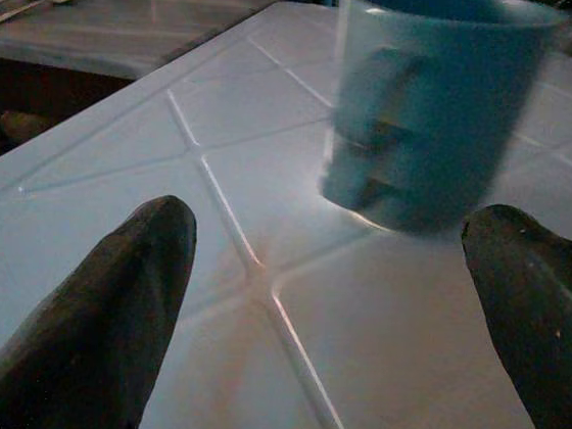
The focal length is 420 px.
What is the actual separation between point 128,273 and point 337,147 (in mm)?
124

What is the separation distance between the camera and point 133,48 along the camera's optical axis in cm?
36.9

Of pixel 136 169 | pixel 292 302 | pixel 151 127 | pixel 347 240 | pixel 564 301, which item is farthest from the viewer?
pixel 151 127

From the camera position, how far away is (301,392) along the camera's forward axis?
12.2 centimetres

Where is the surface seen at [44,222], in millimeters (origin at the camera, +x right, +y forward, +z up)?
(-106, 184, -3)

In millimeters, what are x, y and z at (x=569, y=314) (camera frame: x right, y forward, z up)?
(45, 64, -16)

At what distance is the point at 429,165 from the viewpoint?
0.517 feet

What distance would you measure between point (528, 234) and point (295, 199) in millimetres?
131

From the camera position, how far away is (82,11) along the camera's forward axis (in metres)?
0.470

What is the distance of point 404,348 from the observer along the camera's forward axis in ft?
0.437

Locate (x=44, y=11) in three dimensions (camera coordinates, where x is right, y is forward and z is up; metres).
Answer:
(-0.272, 0.464, 0.229)

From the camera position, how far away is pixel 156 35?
0.402 m

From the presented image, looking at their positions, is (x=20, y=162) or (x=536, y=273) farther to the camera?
(x=20, y=162)

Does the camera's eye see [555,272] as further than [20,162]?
No

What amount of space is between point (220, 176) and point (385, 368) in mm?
129

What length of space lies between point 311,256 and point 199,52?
0.920 ft

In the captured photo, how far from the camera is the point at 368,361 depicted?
0.130 meters

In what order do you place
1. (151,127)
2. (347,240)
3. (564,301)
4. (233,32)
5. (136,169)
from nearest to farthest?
1. (564,301)
2. (347,240)
3. (136,169)
4. (151,127)
5. (233,32)

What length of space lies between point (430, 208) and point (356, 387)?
0.082m

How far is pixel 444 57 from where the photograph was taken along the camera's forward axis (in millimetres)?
134

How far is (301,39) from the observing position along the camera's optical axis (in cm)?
42.3

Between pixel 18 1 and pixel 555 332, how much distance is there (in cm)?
62.0

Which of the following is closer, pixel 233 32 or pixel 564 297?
pixel 564 297
